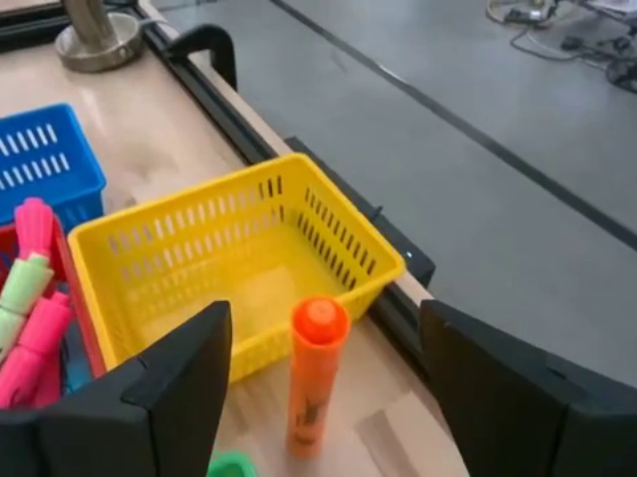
camera range to the yellow bin at pixel (231, 266): 29 cm
closer to viewer point (74, 221) vs the orange marker at pixel (312, 378): The orange marker at pixel (312, 378)
depth to point (516, 111): 208 cm
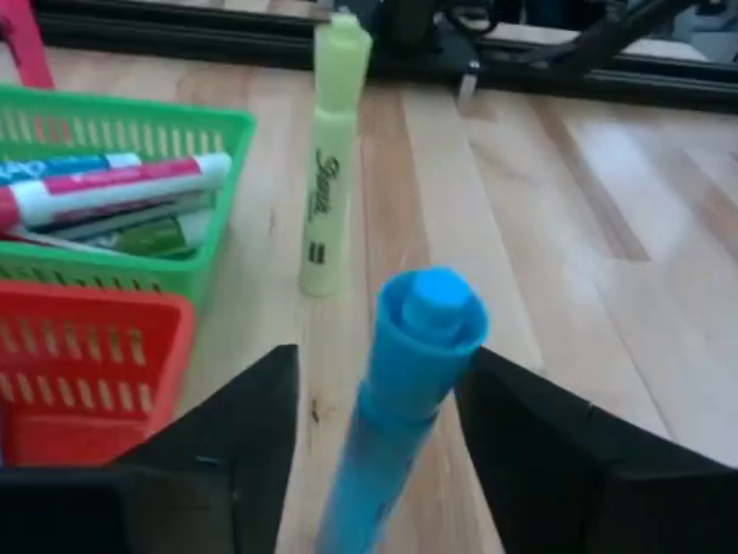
camera range to the blue marker at pixel (417, 362): 8 cm
closer to viewer point (283, 120) vs the green bin at pixel (73, 262): The green bin at pixel (73, 262)
depth to point (580, 454): 6 cm
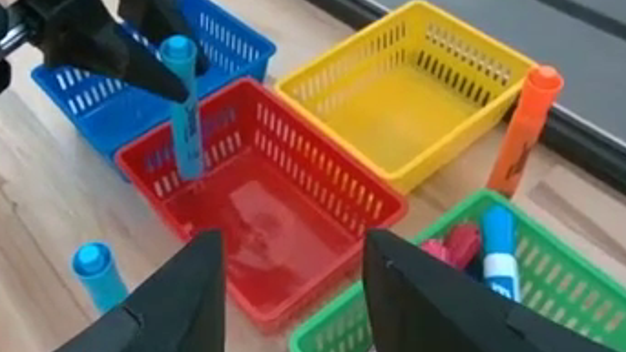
camera range to the green bin at pixel (566, 294): 34 cm
closer to viewer point (134, 144) vs point (617, 2): Point (134, 144)
depth to the red bin at pixel (263, 210): 41 cm
